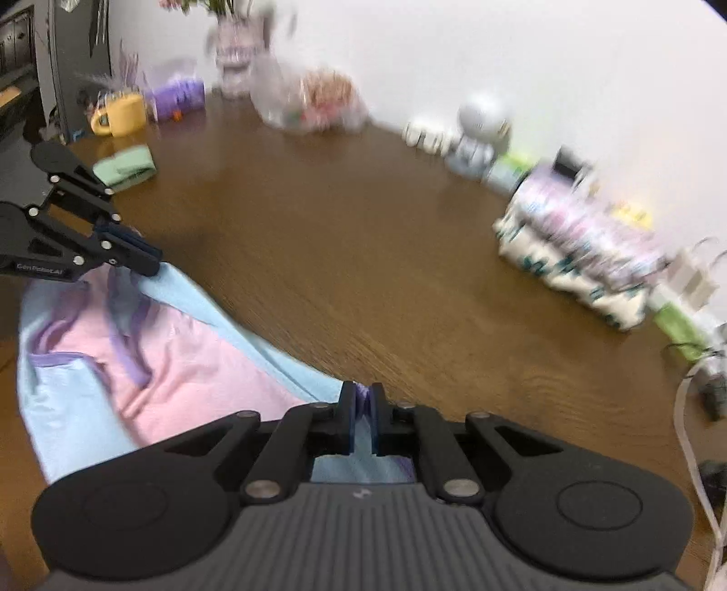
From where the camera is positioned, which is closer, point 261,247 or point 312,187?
point 261,247

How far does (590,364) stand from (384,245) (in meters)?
0.24

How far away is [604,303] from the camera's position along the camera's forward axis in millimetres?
294

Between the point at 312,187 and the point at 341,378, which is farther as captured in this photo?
the point at 312,187

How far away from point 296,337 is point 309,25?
75.6 centimetres

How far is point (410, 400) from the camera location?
233mm

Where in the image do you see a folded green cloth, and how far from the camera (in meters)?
(127, 166), 0.395 meters

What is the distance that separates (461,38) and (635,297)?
1.584ft

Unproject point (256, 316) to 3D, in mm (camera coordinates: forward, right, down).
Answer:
(267, -87, 5)

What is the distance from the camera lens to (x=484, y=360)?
26.3cm

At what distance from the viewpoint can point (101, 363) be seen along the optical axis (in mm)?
208

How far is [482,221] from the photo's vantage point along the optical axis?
0.41 metres

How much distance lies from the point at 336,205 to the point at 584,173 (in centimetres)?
34.7

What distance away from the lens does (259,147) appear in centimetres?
49.3

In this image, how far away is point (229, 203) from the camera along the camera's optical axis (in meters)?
0.37

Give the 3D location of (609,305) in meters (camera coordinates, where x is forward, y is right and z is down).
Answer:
(0.291, 0.257, -0.005)

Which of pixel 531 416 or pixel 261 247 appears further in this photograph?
pixel 261 247

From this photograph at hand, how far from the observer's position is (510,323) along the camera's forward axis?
293 millimetres
